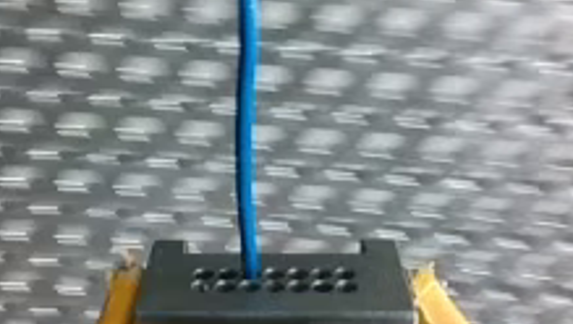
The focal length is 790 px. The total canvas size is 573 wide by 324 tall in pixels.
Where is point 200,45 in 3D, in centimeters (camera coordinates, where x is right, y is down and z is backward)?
(-2.7, -3.7, -24.8)

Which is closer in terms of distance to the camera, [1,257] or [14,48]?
[14,48]

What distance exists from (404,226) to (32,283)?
133 millimetres

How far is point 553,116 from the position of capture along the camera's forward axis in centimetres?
25.4

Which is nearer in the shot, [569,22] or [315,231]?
[569,22]

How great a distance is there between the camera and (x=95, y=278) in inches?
10.90

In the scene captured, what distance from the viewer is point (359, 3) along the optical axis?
24.3 cm

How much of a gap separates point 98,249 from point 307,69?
9.7 centimetres

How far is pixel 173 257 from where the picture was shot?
4.94 inches

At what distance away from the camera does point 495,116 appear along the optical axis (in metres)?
0.25

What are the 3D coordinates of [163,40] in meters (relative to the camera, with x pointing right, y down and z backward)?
(-0.039, -0.038, -0.248)

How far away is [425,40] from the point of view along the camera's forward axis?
0.25 metres

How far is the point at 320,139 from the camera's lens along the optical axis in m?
0.26

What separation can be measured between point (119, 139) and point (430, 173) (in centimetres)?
10.4

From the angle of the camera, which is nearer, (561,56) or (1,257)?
(561,56)

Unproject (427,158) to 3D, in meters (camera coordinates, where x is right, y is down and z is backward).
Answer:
(0.046, -0.001, -0.260)

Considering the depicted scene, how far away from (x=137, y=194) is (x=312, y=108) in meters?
0.07

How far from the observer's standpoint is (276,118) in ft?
0.84

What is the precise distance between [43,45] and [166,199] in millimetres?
64

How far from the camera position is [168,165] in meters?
0.26

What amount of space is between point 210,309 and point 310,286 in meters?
0.02
